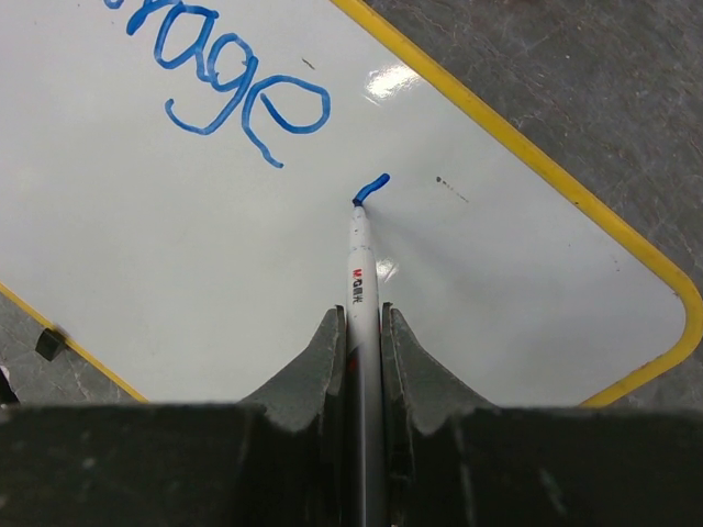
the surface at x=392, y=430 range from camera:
3.4 in
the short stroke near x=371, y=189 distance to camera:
7.2 in
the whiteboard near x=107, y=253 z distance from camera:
10.3 in
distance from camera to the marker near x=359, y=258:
6.3 in
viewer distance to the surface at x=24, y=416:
1.4 in
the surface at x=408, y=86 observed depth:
6.3 in
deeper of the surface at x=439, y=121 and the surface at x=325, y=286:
The surface at x=325, y=286
